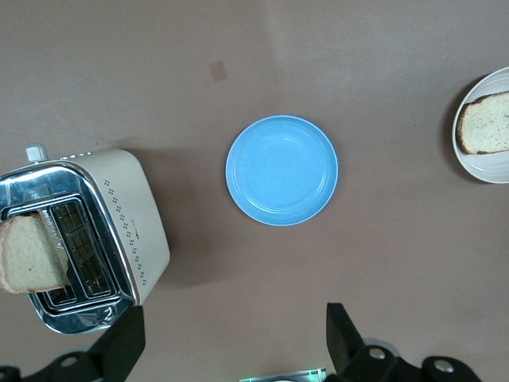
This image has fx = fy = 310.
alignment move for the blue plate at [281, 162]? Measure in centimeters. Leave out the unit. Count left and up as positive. [-5.4, 8.4]
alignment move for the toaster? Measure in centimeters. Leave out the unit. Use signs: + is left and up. [20.3, 3.6]
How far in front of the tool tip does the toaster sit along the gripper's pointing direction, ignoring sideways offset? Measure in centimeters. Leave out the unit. 23.7
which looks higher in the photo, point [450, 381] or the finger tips The finger tips.
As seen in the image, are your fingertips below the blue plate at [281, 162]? Yes.
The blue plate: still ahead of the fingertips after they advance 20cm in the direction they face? Yes.
